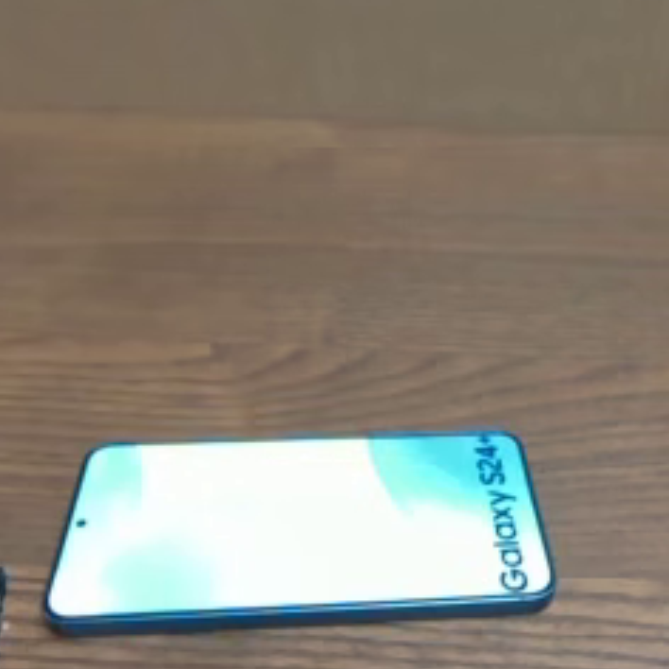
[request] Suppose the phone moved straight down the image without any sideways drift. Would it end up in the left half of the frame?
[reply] yes
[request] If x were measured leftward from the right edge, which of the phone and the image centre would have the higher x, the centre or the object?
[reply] the object
